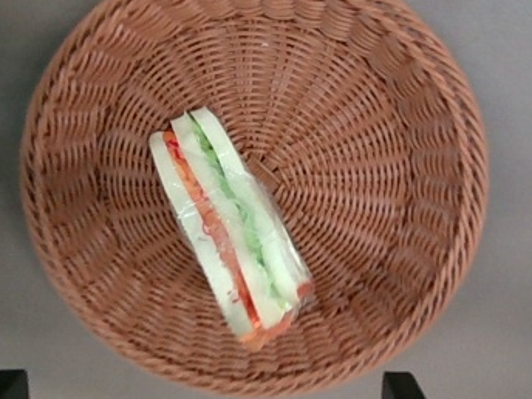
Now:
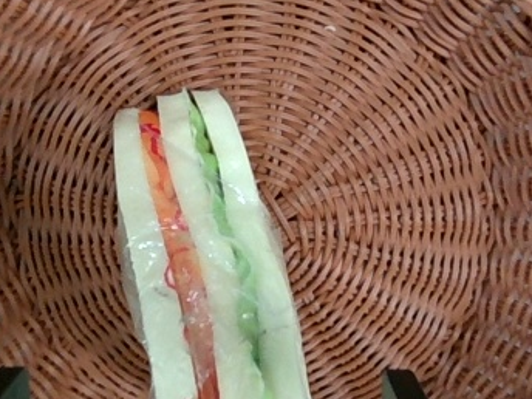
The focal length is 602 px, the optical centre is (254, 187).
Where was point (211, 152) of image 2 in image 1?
[211, 148]
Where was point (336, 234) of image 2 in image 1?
[304, 172]
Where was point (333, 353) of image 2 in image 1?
[324, 245]
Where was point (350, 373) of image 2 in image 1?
[339, 254]
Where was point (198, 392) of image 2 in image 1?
[234, 285]
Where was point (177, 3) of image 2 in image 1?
[165, 57]
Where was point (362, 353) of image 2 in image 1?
[343, 240]
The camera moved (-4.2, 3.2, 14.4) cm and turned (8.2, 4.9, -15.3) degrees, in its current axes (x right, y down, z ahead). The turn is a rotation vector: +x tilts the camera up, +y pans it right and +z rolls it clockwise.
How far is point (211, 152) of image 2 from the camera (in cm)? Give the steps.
In image 1: (211, 148)
Lens distortion: small
With the camera's turn undone = (211, 148) rotated by (-8.2, -4.9, 15.3) degrees = (160, 216)
Shift in y = 216 - 152 = 64 px
Pixels from centre = 216 - 187 = 29 px
Depth = (focal length · move down - pixels from centre · move ahead) / shift = (602 · 3.2 - 29 · 14.4) / 64 = (1926.4 - 417.6) / 64 = 1508.8 / 64 = 23.6 cm
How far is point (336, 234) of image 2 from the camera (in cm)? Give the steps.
In image 1: (304, 172)
Lens distortion: small
With the camera's turn undone = (304, 172) rotated by (-8.2, -4.9, 15.3) degrees = (244, 264)
Shift in x = 244 - 336 = -92 px
Pixels from centre = 244 - 254 = -10 px
Depth = (focal length · move right - pixels from centre · move ahead) / shift = (602 · (-4.2) - (-10) · 14.4) / (-92) = (-2528.4 - (-144)) / (-92) = -2384.4 / (-92) = 25.9 cm
